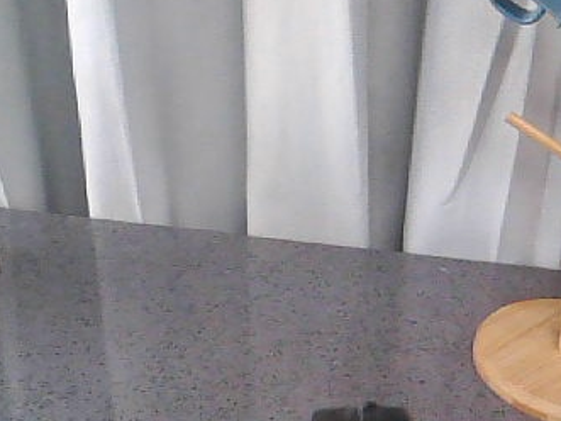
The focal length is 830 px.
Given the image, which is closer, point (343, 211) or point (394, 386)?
point (394, 386)

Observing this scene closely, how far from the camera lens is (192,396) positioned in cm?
51.5

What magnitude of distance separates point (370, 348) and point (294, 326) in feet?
0.19

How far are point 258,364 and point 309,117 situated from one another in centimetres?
20.1

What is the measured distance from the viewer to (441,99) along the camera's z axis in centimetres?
61.4

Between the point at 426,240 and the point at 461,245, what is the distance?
0.096 ft

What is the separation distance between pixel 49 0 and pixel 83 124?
3.78 inches

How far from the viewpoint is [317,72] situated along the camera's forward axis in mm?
625

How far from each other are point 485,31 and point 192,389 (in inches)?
12.24

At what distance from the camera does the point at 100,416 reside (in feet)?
1.64

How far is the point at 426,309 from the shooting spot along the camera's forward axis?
0.60 metres

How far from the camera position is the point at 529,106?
1.975ft

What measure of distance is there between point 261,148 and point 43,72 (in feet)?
0.63

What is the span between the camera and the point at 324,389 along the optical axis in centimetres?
52.0

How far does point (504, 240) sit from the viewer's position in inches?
25.86

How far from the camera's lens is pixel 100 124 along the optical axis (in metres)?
0.69

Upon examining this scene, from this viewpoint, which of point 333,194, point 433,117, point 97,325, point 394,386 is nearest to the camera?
point 394,386

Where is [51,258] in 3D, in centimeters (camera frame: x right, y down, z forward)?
(-17.6, 3.8, 66.5)

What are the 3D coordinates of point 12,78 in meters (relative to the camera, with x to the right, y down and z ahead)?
(-0.213, -0.104, 0.706)

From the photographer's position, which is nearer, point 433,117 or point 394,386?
point 394,386

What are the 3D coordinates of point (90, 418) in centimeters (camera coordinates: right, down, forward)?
(-11.1, 12.2, 49.8)

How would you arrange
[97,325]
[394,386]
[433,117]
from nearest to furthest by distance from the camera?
[394,386]
[97,325]
[433,117]

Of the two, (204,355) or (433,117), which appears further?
(433,117)
